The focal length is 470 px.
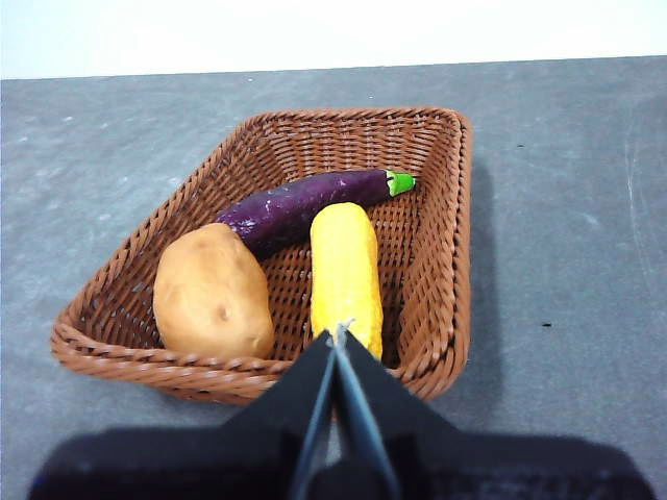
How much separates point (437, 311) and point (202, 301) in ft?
0.36

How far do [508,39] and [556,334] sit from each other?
51.5 centimetres

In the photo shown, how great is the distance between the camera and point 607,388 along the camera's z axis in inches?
9.37

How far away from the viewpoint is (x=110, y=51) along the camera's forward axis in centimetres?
76.4

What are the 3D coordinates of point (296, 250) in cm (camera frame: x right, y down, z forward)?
(-3.2, 0.1, 33.1)

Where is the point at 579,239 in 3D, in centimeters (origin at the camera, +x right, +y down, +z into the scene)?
(16.8, -0.7, 33.4)

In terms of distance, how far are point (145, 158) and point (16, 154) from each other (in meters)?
0.18

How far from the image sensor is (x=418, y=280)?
0.27 metres

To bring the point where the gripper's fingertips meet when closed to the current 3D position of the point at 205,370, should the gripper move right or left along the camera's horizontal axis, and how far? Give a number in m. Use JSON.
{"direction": "left", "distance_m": 0.054}

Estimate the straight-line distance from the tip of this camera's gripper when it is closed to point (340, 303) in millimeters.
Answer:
102

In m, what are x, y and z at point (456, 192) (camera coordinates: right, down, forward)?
(0.067, -0.033, 0.272)

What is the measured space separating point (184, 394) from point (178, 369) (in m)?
0.05

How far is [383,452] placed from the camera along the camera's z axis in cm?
7.3

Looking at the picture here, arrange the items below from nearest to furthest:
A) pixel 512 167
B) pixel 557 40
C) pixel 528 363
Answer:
pixel 528 363 → pixel 512 167 → pixel 557 40

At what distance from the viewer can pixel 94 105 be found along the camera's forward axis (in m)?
0.68

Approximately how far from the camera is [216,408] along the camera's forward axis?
24.8 centimetres

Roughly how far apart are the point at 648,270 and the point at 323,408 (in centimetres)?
29.0

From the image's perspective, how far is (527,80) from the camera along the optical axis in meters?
0.59

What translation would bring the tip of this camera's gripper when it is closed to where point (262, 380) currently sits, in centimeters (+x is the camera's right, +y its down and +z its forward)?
(-3.0, 2.5, 4.6)

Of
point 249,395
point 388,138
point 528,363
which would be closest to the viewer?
point 249,395

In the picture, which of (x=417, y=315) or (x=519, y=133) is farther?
(x=519, y=133)

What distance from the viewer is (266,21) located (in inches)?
27.20

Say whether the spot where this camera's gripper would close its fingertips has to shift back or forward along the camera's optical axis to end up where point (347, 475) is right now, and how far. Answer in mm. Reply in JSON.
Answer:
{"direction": "back", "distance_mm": 36}

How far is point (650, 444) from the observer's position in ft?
0.70

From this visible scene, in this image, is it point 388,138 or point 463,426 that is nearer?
point 463,426

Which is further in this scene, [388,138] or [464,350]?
[388,138]

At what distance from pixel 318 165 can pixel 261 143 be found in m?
0.05
